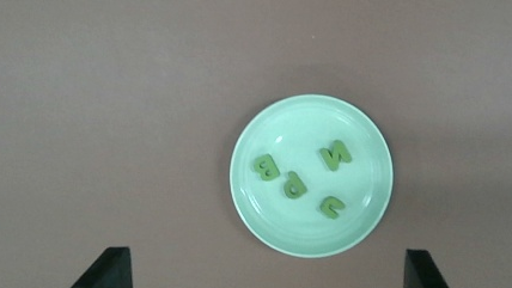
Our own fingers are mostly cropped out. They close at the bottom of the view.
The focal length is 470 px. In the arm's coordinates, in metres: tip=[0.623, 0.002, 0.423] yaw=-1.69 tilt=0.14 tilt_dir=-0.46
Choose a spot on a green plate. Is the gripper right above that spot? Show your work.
Green plate: pixel (310, 167)
Where the gripper would land: (274, 164)
Error right in the picture ≈ 0.045 m
Error up in the picture ≈ -0.006 m
Picture right, in the arm's axes = (cos(yaw), sin(yaw)) = (cos(-1.69), sin(-1.69)) = (-0.119, -0.993)
Picture up, in the arm's axes = (-sin(yaw), cos(yaw)) = (0.993, -0.119)
Move = error right * picture right + error up * picture up = 0.045 * (-0.119, -0.993) + (-0.006) * (0.993, -0.119) = (-0.011, -0.044) m
Goal = tip + move = (0.623, 0.002) + (-0.011, -0.044) = (0.612, -0.042) m
Distance to move = sqrt((-0.011)^2 + (-0.044)^2) = 0.045 m
Lined up (within 0.02 m)? 0.045 >= 0.02, so no
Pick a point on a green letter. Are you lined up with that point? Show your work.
Green letter: pixel (339, 154)
Where the gripper would land: (274, 164)
Error right in the picture ≈ 0.081 m
Error up in the picture ≈ 0.010 m
Picture right, in the arm's axes = (cos(yaw), sin(yaw)) = (cos(-1.69), sin(-1.69)) = (-0.119, -0.993)
Picture up, in the arm's axes = (-sin(yaw), cos(yaw)) = (0.993, -0.119)
Move = error right * picture right + error up * picture up = 0.081 * (-0.119, -0.993) + 0.010 * (0.993, -0.119) = (0.000, -0.082) m
Goal = tip + move = (0.623, 0.002) + (0.000, -0.082) = (0.623, -0.080) m
Distance to move = sqrt(0.000^2 + (-0.082)^2) = 0.082 m
Lined up (within 0.02 m)? 0.082 >= 0.02, so no
